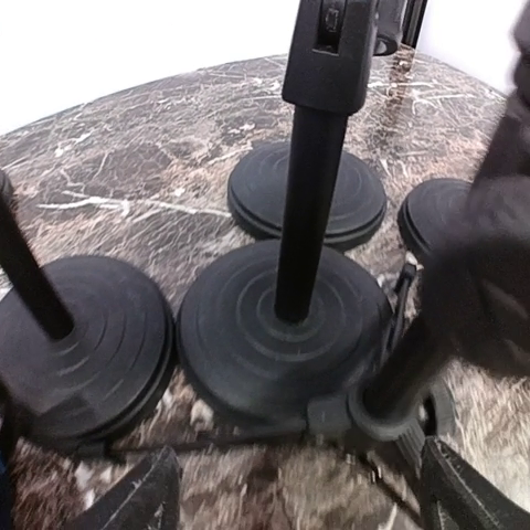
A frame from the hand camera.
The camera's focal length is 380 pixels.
What is the current distance between the fingertips and the round-base stand located at (257, 181)?
Answer: Approximately 19.6 centimeters.
